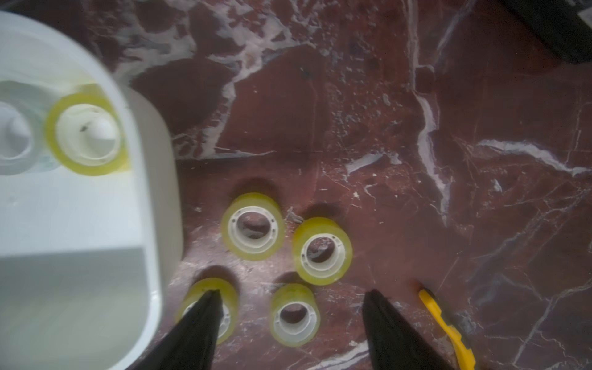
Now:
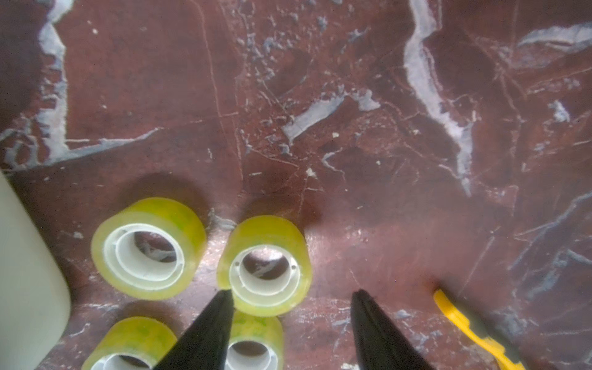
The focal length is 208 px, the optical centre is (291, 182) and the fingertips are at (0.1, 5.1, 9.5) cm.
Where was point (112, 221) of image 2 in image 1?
[238, 202]
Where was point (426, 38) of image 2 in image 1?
[430, 132]
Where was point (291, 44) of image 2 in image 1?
[359, 120]
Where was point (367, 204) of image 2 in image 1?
[386, 221]
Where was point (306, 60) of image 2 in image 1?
[366, 130]
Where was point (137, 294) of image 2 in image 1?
[240, 254]
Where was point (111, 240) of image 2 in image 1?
[234, 215]
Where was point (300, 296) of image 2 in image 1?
[341, 273]
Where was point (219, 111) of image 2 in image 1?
[311, 148]
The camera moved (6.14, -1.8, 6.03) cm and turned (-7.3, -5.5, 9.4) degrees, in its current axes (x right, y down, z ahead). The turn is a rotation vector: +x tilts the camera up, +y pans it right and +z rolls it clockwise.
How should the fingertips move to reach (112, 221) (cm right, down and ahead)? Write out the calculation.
Match in image 1: (238, 202)
Lens distortion: small
With the camera's turn undone = (238, 202) rotated by (7.3, 5.5, -9.4) degrees = (261, 182)
Shift in x = 261 − 112 = 149 px
Pixels from centre = 261 − 291 = -30 px
Depth = (focal length × move right − pixels from centre × move ahead) ÷ shift = (208 × 6.14 − (-30) × 6.03) ÷ 149 = (1277.12 − (-180.9)) ÷ 149 = 1458.02 ÷ 149 = 9.8 cm
Right of the camera ≈ -8.5 cm
Down from the camera ≈ 1.7 cm
From the fingertips = (right, down, depth) − fingertips = (-8.5, 1.7, 9.8) − (0.1, 5.1, 9.5) = (-8.6, -3.4, 0.3) cm
Is that point where the fingertips would close? no
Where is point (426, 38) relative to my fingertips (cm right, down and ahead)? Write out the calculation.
Match in image 1: (430, 132)
Lens distortion: small, but non-square pixels can throw off triangulation
Depth ≈ 9.9 cm
Right of the camera ≈ 6.4 cm
Down from the camera ≈ -6.4 cm
From the fingertips = (right, down, depth) − fingertips = (6.4, -6.4, 9.9) − (0.1, 5.1, 9.5) = (6.3, -11.5, 0.4) cm
Is that point where the fingertips would close? no
